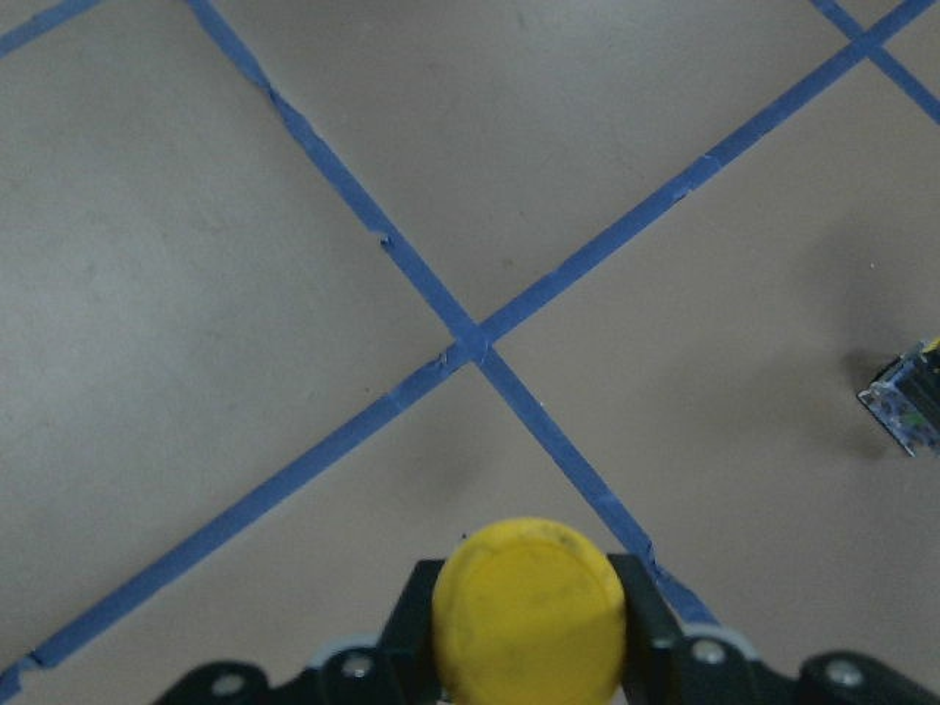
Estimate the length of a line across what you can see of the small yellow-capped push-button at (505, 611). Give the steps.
True size ≈ 3.7 cm
Edge pixels: (432, 611), (624, 611)
Size in the image = 624 - 432 = 192 px
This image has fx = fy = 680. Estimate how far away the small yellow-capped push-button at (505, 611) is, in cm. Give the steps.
Depth = focal length · true size / size in the image = 680 · 3.7 / 192 = 13.1 cm
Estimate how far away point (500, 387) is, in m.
0.273
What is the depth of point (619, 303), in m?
0.283
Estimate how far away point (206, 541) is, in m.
0.256
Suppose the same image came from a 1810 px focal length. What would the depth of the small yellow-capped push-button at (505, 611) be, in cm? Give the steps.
Depth = focal length · true size / size in the image = 1810 · 3.7 / 192 = 34.9 cm
